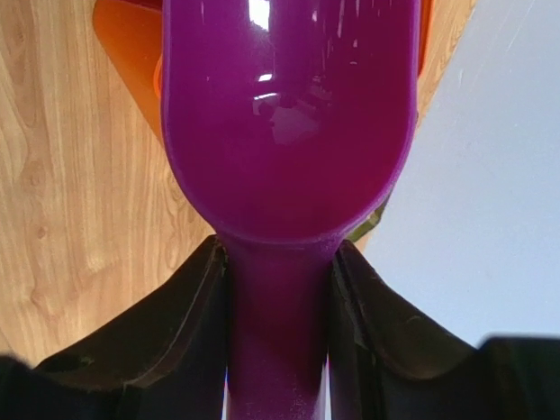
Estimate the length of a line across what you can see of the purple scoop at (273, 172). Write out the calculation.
True size ~ 4.3 cm
Edge pixels: (173, 172), (399, 174)
Apparent size = sqrt((399 - 173)**2 + (174 - 172)**2) = 226 px
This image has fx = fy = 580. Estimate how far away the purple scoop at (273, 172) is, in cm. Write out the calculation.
Depth = focal length * true size / apparent size = 580 * 4.3 / 226 = 11.0 cm
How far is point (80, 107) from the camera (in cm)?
30.3
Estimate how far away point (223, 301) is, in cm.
11.9
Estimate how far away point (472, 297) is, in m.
0.718
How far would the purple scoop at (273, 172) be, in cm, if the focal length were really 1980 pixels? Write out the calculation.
Depth = focal length * true size / apparent size = 1980 * 4.3 / 226 = 37.7 cm
